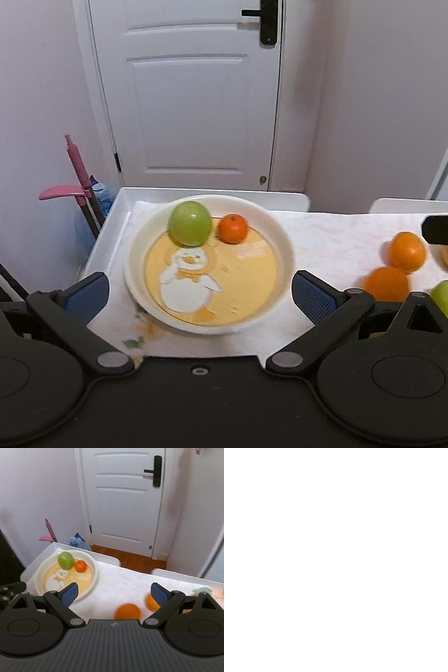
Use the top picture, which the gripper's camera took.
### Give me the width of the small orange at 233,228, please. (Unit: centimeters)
4.0 centimeters

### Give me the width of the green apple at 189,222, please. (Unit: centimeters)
5.4 centimeters

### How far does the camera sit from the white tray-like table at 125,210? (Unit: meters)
0.419 meters

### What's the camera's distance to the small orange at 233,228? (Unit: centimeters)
36.9 centimeters

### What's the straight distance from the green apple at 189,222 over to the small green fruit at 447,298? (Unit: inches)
13.2 inches

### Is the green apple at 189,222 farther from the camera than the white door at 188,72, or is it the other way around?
the white door

